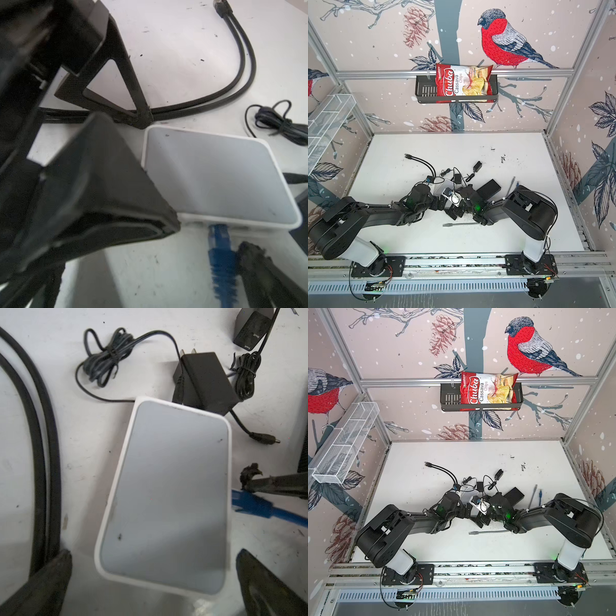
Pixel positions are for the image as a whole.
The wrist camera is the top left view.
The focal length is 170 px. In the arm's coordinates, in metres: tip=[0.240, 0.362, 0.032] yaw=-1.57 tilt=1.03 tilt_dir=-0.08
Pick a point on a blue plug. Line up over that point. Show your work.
Blue plug: pixel (218, 235)
Going straight down, the gripper lands at: (144, 253)
Offset right in the picture ≈ 0.043 m
Offset up in the picture ≈ 0.008 m
Picture right, in the arm's axes = (cos(yaw), sin(yaw)) = (cos(-1.57), sin(-1.57)) = (0.001, -1.000)
Picture up, in the arm's axes = (-sin(yaw), cos(yaw)) = (1.000, 0.001)
Move = offset right × picture right + offset up × picture up = 0.043 × (0.001, -1.000) + 0.008 × (1.000, 0.001) = (0.008, -0.043) m
Target = tip + move = (0.240, 0.362) + (0.008, -0.043) = (0.248, 0.319) m
Length of the move = √(0.008² + (-0.043)²) = 0.044 m
Lined up before moving (within 0.02 m)? 0.044 ≥ 0.02, so no
